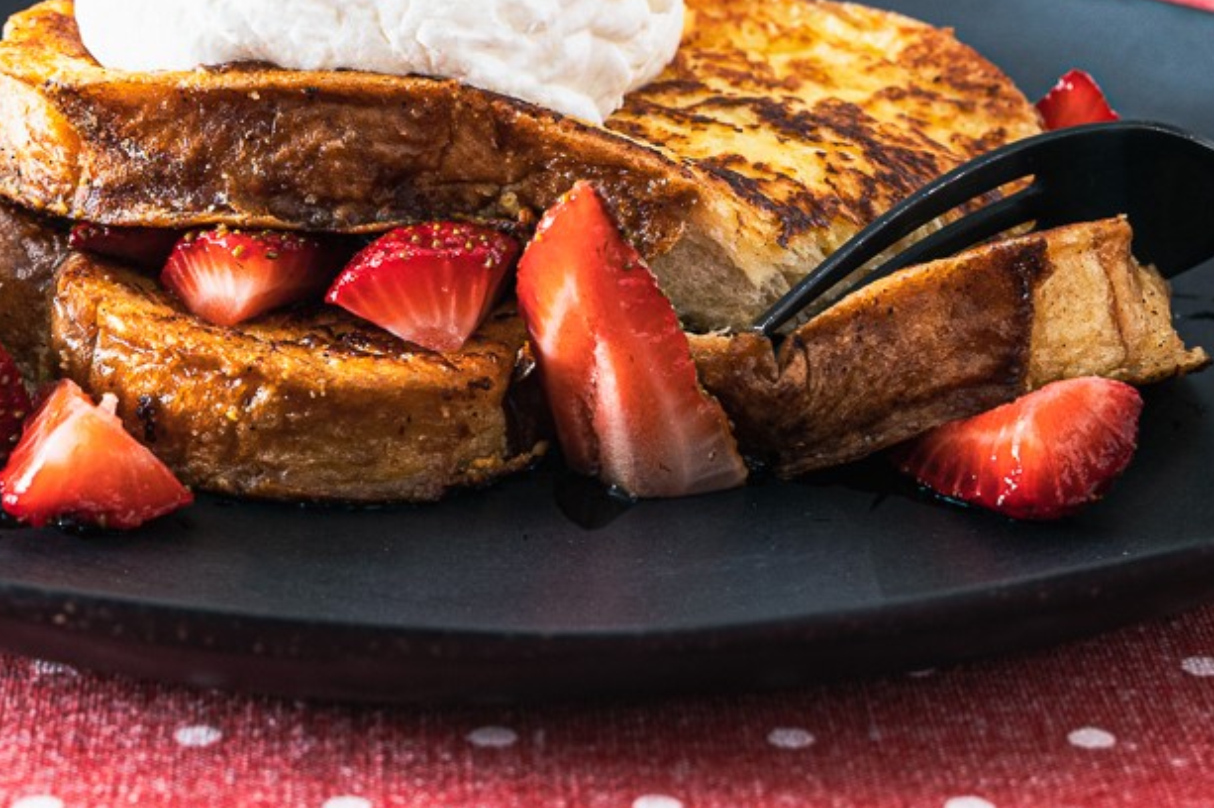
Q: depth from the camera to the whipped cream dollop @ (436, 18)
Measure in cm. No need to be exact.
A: 46
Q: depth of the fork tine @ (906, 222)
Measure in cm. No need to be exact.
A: 45
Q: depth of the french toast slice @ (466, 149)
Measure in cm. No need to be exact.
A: 46
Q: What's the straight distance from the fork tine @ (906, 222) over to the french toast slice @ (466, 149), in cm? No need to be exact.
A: 5
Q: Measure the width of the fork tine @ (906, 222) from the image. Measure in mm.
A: 4
